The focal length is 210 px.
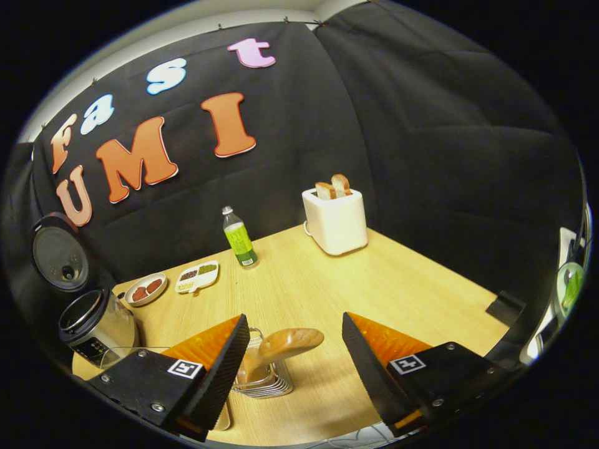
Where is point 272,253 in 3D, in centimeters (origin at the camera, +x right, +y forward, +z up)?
(-8.7, 64.2, -10.8)

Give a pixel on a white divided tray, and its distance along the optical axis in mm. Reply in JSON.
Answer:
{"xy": [196, 275], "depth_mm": 578}

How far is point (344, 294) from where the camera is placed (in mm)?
368

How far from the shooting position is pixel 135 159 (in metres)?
0.567

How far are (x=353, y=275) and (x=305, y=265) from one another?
0.146 m

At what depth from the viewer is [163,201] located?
67.5 cm

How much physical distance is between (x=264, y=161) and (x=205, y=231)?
0.416m

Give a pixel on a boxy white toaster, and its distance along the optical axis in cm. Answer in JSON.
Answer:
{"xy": [335, 221], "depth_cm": 47.4}

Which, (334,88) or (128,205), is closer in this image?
(128,205)

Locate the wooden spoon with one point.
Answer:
[289, 341]

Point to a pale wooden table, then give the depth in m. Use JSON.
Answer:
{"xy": [402, 280], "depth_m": 0.352}

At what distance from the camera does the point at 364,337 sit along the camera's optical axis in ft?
0.335

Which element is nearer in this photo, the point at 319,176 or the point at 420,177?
the point at 420,177

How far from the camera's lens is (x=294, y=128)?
0.739 meters

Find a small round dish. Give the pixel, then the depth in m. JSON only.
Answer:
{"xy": [146, 289], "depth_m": 0.540}

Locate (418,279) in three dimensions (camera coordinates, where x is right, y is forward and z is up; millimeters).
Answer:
(245, 338, -126)

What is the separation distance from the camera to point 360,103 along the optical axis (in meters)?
0.704

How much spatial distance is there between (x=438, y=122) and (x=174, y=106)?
3.294 feet

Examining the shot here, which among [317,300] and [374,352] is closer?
[374,352]

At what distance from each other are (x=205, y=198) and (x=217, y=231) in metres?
0.169

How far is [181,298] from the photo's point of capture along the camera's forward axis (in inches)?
18.83

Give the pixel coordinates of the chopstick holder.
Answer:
[264, 374]

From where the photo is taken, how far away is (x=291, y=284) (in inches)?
17.71
